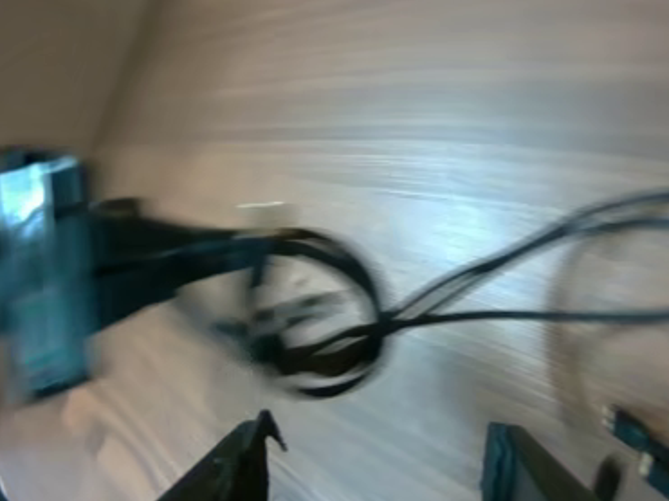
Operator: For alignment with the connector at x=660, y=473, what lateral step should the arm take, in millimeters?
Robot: right: 145 mm
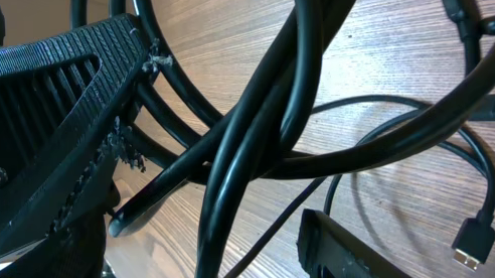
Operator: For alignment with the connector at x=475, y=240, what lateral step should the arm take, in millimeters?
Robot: right: 172 mm
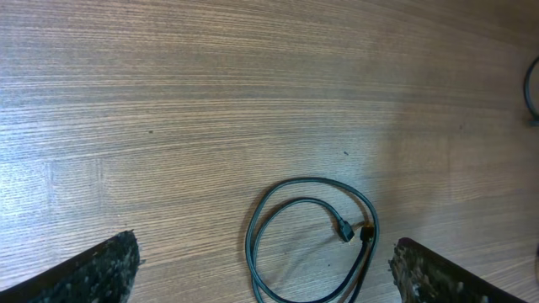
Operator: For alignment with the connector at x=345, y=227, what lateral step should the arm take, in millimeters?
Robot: right: 90 mm
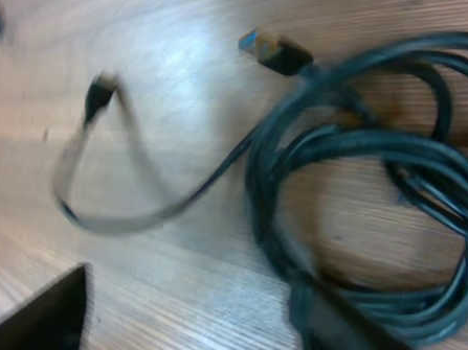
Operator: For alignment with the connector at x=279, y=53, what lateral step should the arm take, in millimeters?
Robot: right: 50 mm
